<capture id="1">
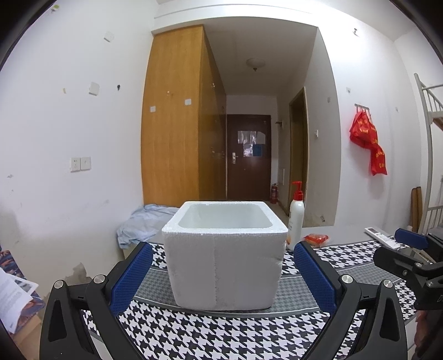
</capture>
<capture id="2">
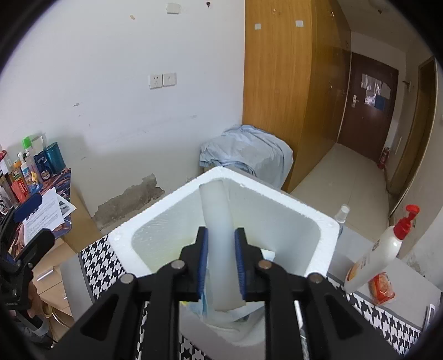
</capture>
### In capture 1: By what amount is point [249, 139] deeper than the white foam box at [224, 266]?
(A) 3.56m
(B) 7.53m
(A)

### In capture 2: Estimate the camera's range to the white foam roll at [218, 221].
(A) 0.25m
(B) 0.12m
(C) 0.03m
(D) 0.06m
(B)

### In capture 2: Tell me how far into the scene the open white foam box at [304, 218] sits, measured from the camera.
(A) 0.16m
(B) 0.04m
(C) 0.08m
(A)

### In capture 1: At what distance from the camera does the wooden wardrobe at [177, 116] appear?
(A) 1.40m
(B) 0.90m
(A)

